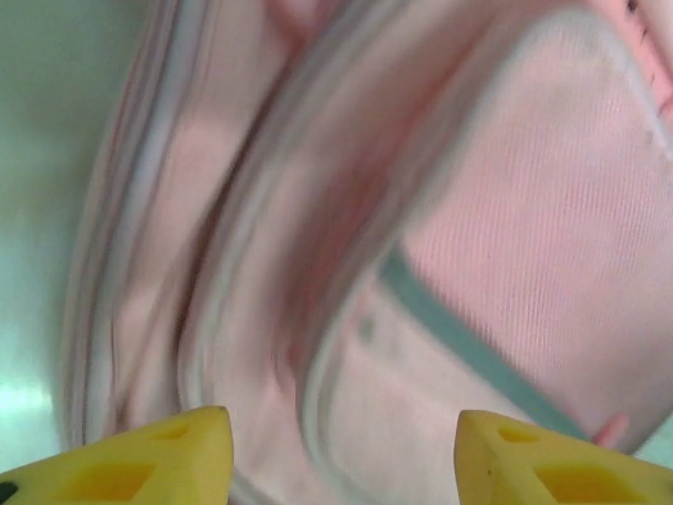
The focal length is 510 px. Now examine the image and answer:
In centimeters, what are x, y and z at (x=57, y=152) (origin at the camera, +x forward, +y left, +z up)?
(13.5, 7.5, 2.7)

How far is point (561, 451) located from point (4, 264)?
0.142 metres

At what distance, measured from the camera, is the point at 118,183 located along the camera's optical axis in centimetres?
13.6

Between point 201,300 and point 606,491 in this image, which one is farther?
point 201,300

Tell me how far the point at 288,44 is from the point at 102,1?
4.9 cm

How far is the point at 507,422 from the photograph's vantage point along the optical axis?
0.085m

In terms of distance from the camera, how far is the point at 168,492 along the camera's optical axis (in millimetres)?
63

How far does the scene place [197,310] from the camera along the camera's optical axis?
0.507ft

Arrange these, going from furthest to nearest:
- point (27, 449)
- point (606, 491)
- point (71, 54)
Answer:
point (27, 449)
point (71, 54)
point (606, 491)

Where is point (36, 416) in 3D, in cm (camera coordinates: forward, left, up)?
(15.6, 9.3, -5.1)

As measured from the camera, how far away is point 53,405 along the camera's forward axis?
0.516 feet

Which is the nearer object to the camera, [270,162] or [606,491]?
[606,491]

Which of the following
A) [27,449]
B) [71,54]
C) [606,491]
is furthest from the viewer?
[27,449]

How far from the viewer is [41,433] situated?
159 mm

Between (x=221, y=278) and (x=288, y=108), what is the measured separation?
2.11 inches

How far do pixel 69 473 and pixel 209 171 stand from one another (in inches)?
3.65

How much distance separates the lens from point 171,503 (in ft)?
0.208

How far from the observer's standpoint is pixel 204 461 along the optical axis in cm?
7.8

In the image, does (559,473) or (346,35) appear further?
(346,35)

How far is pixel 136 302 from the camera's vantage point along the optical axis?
0.479 feet

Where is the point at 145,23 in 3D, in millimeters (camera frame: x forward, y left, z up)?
(136, 52, 62)

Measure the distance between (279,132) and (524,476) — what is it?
0.360 ft
